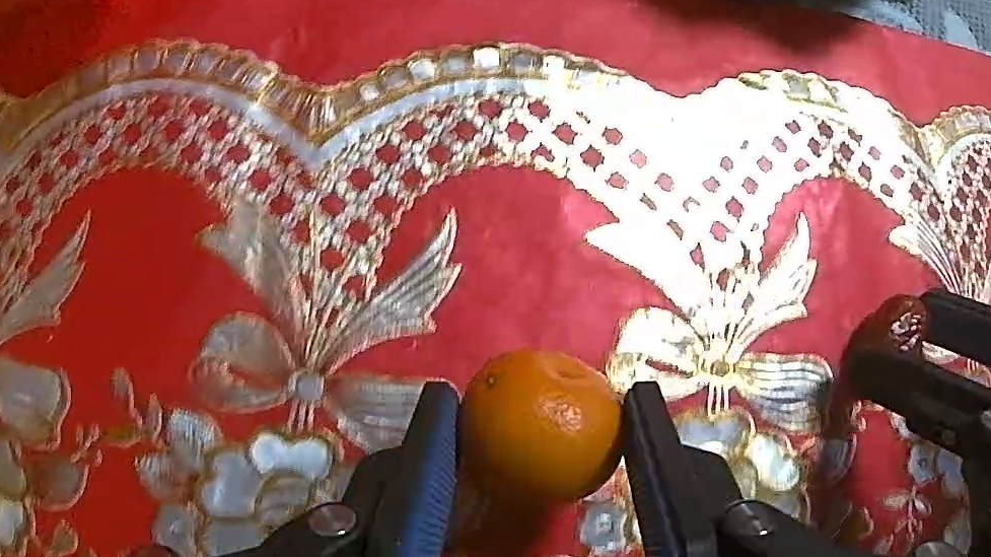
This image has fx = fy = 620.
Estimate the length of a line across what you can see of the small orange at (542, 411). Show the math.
True span ≈ 2.9 cm
Opposite edges: (542, 350), (542, 501)
Apparent span = 501 - 350 = 151 px
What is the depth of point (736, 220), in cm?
18.0
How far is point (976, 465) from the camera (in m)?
0.11
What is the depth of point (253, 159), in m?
0.16
